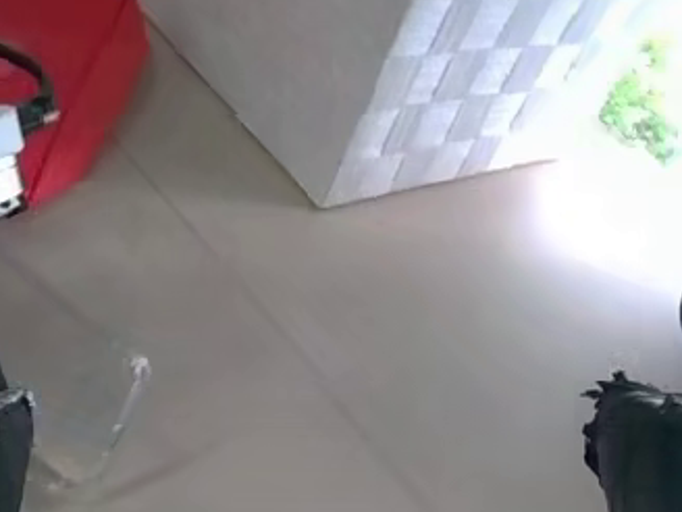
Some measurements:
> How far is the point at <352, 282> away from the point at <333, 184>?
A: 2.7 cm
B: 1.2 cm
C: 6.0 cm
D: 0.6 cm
C: 6.0 cm
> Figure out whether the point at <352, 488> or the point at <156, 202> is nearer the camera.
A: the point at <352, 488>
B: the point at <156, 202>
A: the point at <352, 488>
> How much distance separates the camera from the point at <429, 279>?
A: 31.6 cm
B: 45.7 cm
B: 45.7 cm
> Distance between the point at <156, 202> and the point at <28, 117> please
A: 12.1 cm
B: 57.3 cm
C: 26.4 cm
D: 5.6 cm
A: 12.1 cm
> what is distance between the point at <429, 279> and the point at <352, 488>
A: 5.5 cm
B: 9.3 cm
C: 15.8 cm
C: 15.8 cm
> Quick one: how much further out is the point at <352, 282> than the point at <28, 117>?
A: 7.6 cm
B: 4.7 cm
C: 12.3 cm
C: 12.3 cm
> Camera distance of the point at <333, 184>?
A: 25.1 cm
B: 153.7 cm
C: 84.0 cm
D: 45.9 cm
D: 45.9 cm
